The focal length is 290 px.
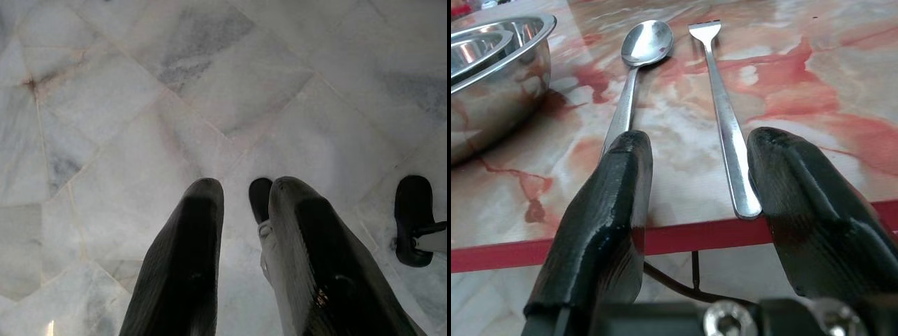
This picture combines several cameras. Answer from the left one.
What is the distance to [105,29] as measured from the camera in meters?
0.725

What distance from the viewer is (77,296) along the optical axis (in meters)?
0.736

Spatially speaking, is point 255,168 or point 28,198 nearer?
point 255,168

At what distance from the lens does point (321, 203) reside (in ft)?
0.244

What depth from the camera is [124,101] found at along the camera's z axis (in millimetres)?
715

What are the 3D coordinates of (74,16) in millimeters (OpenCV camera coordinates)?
(-396, -394, 739)

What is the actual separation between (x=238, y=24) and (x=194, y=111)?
0.235 m

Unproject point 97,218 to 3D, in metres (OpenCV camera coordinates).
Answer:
(-0.328, 0.129, 0.726)

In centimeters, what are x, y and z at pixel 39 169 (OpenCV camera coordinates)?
(-49.2, 0.6, 74.8)

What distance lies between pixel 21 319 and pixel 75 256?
0.234 meters

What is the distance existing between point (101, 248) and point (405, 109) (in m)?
0.802

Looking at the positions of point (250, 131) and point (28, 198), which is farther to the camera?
point (28, 198)

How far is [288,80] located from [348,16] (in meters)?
0.197

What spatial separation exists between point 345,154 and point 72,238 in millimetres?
712

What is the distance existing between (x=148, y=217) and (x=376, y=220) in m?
0.537

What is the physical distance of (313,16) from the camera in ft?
2.159

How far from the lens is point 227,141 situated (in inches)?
26.83

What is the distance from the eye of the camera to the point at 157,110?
2.309 feet

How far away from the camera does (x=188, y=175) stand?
27.34 inches

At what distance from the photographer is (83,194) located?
2.398 ft
